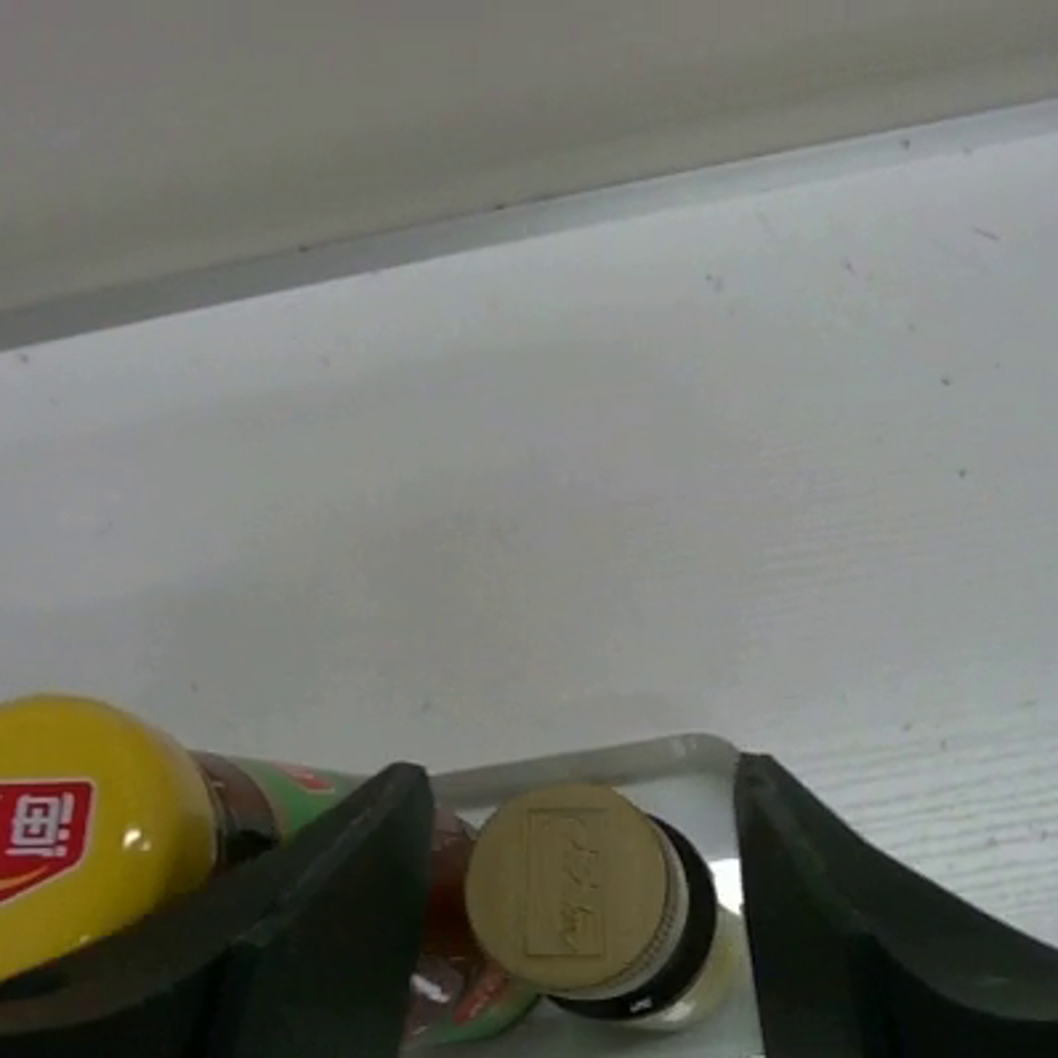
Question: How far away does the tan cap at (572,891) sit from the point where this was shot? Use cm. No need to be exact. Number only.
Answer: 12

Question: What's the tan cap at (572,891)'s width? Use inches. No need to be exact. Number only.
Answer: 1

